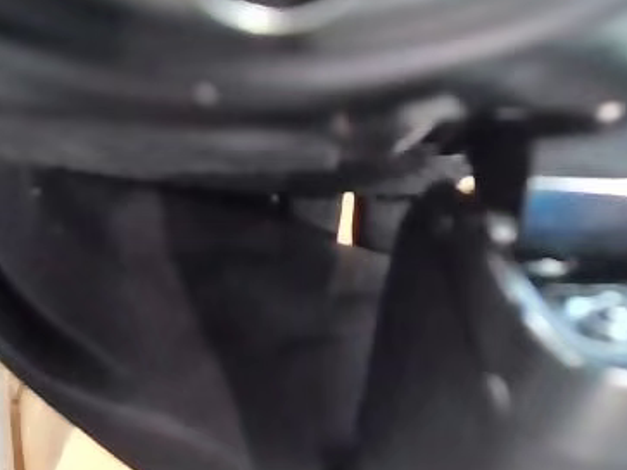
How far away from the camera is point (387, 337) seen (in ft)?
0.220

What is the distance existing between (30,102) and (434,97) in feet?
0.132

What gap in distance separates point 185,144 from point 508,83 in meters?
0.033

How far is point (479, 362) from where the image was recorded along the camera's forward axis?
5.1cm

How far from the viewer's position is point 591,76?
0.052 meters

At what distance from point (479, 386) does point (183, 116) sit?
3.9 centimetres

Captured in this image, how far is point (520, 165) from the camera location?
5.5 centimetres

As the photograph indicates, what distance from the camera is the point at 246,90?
5.0 centimetres

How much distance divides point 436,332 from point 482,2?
0.105ft

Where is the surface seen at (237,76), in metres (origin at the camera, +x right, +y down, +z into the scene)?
(-0.007, -0.015, 0.049)

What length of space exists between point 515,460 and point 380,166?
0.115ft

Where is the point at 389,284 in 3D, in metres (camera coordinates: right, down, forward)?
(0.010, 0.007, 0.068)

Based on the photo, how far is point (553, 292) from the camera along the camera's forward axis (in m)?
0.050

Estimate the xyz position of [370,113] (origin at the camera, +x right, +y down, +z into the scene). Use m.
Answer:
(0.006, -0.012, 0.053)

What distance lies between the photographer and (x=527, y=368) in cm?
4.6

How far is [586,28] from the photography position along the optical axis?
49 millimetres

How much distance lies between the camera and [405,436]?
2.45 inches
